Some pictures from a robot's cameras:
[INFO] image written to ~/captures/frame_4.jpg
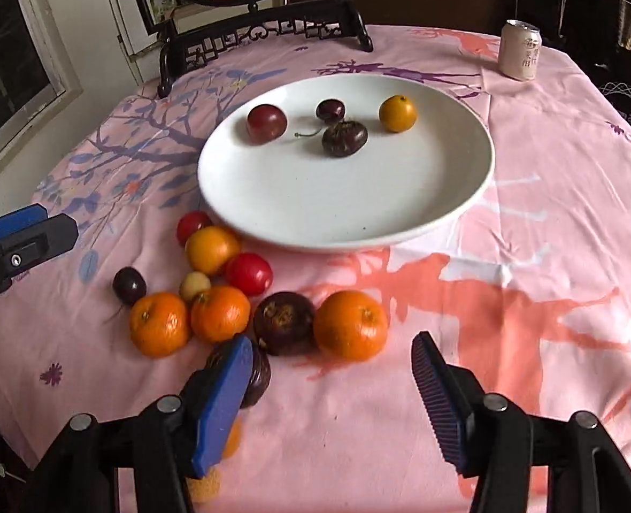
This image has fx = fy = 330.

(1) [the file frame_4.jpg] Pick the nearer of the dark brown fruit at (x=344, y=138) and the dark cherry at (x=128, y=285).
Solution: the dark cherry
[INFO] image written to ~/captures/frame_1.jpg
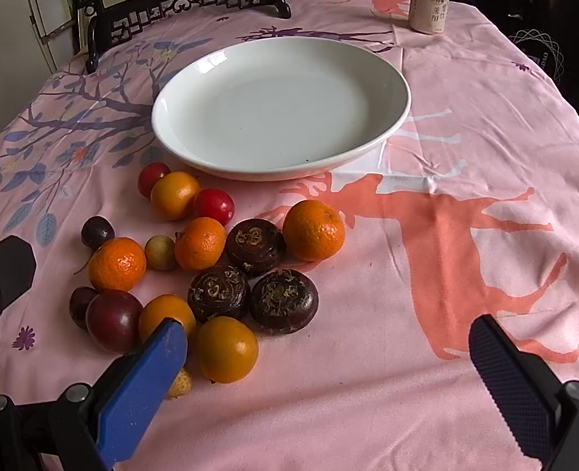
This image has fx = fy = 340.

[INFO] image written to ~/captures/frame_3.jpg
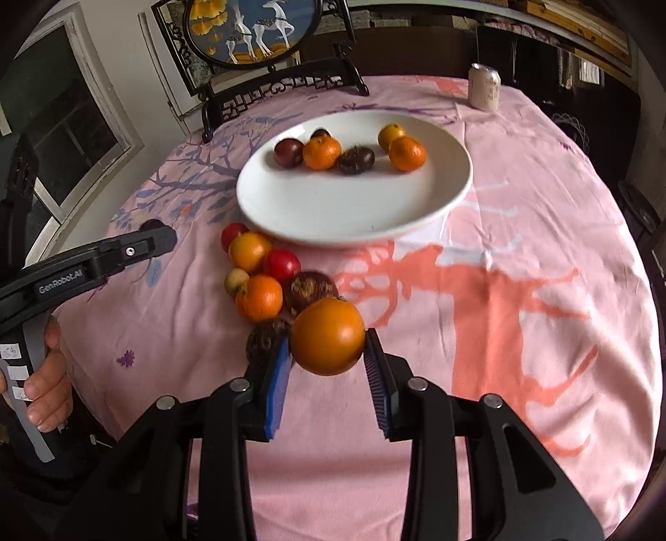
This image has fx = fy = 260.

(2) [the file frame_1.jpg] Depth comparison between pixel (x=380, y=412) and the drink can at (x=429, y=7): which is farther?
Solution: the drink can at (x=429, y=7)
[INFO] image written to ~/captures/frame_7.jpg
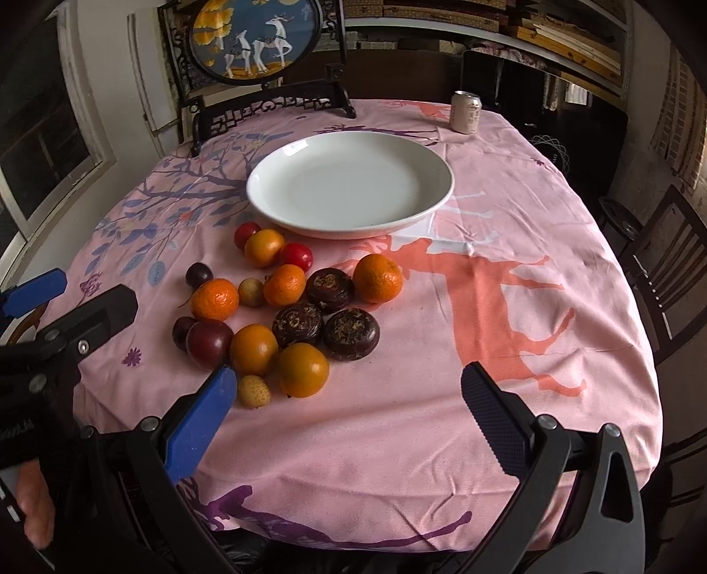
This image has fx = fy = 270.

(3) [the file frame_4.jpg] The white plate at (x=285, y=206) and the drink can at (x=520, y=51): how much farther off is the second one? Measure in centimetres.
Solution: 7.9 cm
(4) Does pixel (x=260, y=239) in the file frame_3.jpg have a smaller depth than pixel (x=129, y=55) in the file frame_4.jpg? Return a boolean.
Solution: true
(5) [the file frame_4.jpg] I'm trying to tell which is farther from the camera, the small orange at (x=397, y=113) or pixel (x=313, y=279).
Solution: the small orange at (x=397, y=113)
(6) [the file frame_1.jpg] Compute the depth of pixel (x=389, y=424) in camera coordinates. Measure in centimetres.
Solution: 15.9 cm
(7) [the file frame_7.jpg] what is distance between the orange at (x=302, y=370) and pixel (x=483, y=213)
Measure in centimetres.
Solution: 27.4 cm
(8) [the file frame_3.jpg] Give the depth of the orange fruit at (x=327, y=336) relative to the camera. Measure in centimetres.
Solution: 10.4 cm
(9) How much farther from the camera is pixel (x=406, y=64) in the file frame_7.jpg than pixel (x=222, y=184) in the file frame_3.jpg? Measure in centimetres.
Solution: 54.4 cm
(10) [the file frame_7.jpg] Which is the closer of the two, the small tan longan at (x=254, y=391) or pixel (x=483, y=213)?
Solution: the small tan longan at (x=254, y=391)
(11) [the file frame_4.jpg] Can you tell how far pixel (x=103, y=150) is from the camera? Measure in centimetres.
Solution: 42.2 cm
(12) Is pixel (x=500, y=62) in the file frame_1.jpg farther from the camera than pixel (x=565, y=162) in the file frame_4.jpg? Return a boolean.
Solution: true
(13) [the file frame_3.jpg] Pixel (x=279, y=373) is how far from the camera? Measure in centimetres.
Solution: 8.4 cm
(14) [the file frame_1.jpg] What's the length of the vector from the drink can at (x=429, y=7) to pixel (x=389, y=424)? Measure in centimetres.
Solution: 56.7 cm
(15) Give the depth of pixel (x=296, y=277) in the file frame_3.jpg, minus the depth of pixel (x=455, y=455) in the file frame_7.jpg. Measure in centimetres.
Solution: 4.8 cm
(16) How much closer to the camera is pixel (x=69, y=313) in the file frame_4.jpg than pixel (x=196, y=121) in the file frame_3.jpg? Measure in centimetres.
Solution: 100.5 cm
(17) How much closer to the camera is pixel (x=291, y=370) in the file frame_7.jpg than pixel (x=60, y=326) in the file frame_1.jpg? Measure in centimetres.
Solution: 4.4 cm
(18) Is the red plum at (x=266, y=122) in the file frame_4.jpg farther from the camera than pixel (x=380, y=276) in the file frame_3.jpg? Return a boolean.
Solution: true
